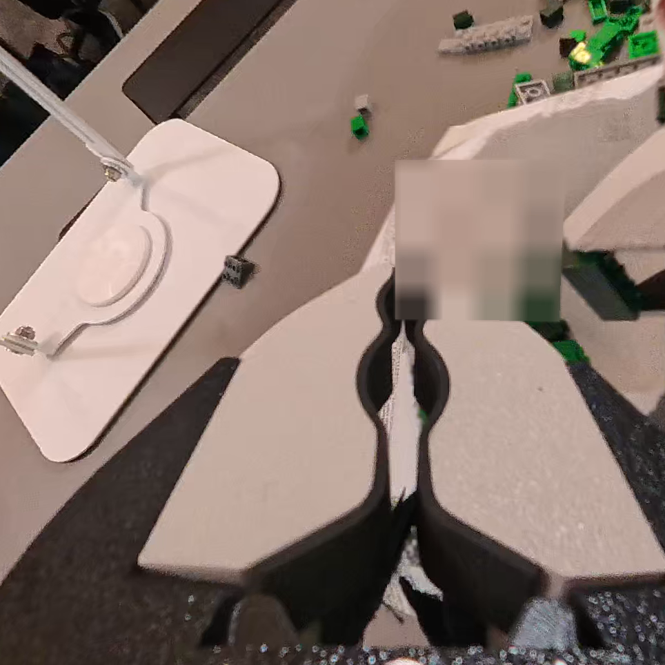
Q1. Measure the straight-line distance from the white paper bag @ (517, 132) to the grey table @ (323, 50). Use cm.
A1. Around 31.0 cm.

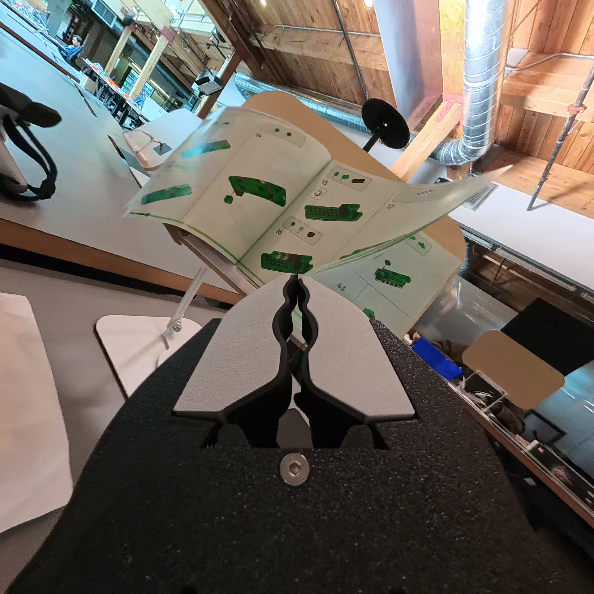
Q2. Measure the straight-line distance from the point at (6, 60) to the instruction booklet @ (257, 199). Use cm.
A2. Around 142.0 cm.

